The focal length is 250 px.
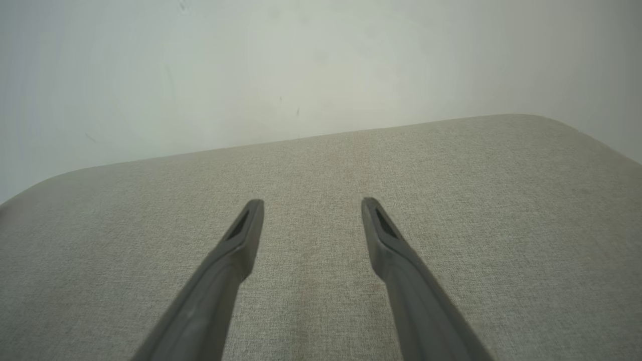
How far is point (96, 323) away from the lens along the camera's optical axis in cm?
18.5

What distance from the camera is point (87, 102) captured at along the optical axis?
0.58m

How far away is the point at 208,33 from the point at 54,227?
0.42 m

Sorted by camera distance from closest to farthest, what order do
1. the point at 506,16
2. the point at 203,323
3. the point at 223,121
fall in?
the point at 203,323, the point at 506,16, the point at 223,121

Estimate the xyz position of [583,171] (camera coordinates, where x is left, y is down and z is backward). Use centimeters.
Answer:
(-27.8, -0.9, -24.7)

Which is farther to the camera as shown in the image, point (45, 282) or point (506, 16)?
point (506, 16)

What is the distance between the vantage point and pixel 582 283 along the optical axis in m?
0.16

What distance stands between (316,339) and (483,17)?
0.58 metres

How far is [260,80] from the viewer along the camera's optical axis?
534 mm

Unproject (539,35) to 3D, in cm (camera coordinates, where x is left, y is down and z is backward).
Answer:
(-41.9, -27.4, -44.6)

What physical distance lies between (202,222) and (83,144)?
0.66 metres

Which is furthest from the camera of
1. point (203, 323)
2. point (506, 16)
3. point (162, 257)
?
point (506, 16)

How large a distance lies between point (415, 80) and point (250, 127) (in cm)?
38.5

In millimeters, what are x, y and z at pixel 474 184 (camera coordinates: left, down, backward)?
(-156, 4, -246)

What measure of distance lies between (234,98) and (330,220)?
44.3 cm

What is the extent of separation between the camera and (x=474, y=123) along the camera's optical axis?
391 millimetres

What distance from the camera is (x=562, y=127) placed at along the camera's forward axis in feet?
1.16

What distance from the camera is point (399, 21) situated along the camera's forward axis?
45.7 centimetres

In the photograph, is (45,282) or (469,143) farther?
(469,143)

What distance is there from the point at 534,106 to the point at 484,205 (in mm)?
474

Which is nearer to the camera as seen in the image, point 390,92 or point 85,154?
point 390,92

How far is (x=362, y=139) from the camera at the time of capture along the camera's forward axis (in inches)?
15.14

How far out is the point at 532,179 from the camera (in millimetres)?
243
